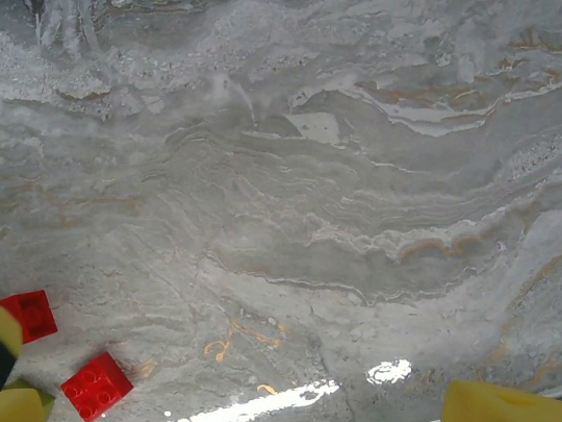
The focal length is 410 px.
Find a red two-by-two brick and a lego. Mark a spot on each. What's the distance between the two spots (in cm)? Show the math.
Red two-by-two brick: at (30, 307), depth ≈ 26.9 cm
Lego: at (99, 385), depth ≈ 26.3 cm
Gap across the image ≈ 6.9 cm
Depth gap = 26.9 - 26.3 = 0.6 cm
Distance = sqrt(gap across the image^2 + depth gap^2) = sqrt(6.9^2 + 0.6^2) = 6.9 cm
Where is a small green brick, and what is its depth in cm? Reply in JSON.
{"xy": [51, 398], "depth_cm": 28.4}
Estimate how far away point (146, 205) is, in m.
0.277
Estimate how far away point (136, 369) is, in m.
0.279
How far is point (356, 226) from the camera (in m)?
0.260
